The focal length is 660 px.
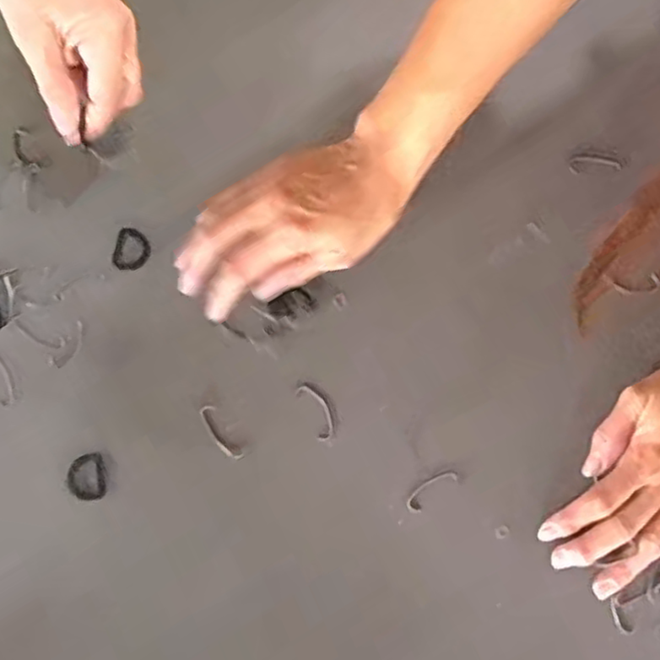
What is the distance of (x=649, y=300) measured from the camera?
454 mm

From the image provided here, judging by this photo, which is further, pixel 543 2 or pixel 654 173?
pixel 654 173

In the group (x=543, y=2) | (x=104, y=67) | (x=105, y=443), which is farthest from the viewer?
(x=105, y=443)

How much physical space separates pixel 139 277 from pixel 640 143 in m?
0.359

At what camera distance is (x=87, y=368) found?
443 millimetres

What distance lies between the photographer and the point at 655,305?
0.453 m

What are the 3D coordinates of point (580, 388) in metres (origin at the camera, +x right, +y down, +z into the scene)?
(0.168, 0.039, 0.444)

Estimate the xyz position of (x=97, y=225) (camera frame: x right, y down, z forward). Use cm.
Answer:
(-16.0, -7.2, 45.5)

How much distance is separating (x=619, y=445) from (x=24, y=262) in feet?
1.335

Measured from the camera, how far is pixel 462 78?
0.350 m

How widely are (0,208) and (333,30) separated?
0.269m

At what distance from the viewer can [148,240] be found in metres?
0.453

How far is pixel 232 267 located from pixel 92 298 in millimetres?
126

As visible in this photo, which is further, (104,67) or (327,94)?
(327,94)

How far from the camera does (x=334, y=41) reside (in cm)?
48.3

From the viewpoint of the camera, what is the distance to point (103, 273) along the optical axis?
45.2 cm

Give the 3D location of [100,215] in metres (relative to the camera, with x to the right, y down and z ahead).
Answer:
(-0.158, -0.079, 0.456)

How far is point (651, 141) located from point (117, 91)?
0.359m

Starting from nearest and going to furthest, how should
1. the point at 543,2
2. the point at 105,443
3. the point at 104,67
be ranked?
the point at 543,2, the point at 104,67, the point at 105,443

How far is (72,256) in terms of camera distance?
0.454 m

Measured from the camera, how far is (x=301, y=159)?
387 millimetres

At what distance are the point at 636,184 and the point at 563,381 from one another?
5.87 inches
